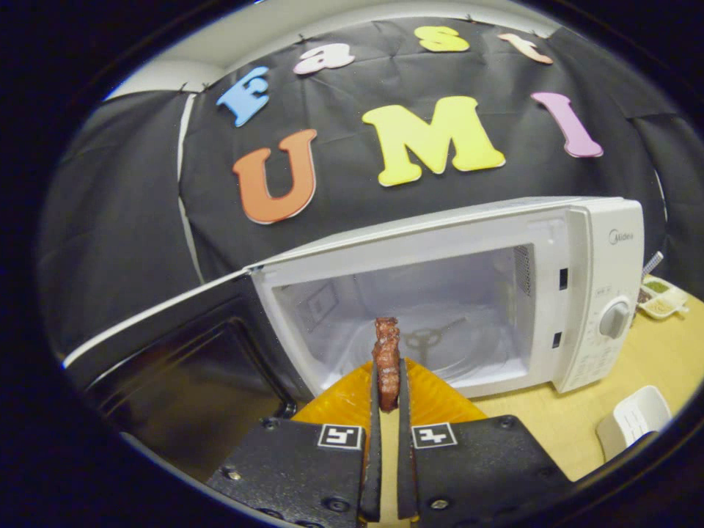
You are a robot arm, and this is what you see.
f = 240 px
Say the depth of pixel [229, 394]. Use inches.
7.0 inches
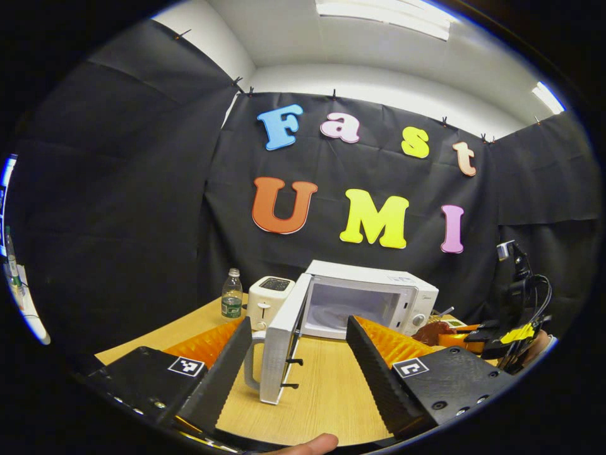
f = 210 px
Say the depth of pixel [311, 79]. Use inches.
39.7 inches
